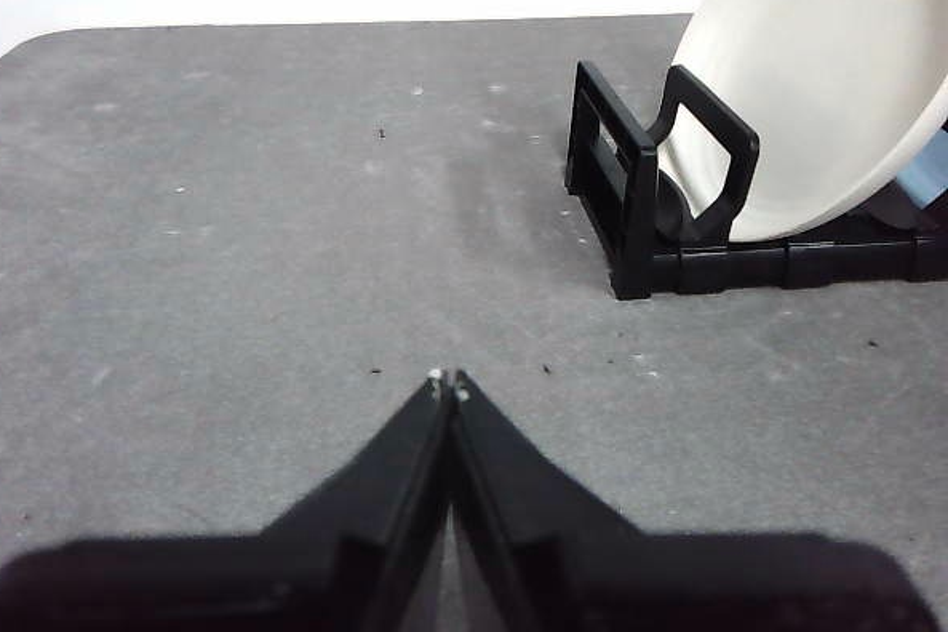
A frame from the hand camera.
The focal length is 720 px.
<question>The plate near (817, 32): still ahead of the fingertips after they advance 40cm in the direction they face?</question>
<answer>No.</answer>
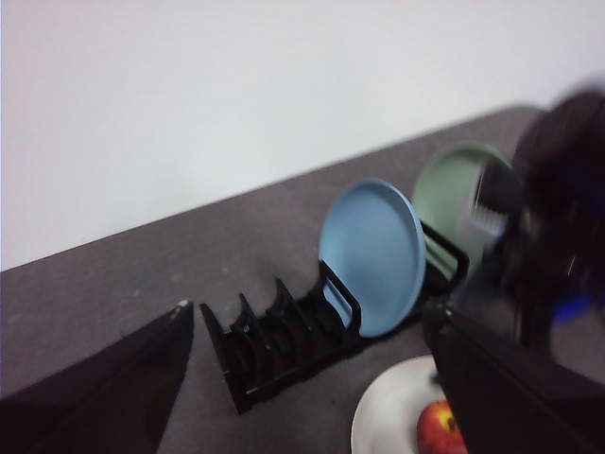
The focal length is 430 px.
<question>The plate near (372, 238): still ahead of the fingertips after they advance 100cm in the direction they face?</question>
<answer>No.</answer>
